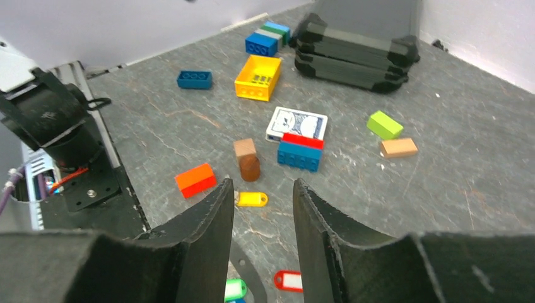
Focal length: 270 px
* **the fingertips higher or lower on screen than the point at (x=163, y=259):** Higher.
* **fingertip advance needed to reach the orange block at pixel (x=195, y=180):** 13cm.
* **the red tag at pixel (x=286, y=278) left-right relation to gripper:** Right.
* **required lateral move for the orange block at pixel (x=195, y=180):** Left.
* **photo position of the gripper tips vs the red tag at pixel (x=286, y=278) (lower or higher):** Higher.
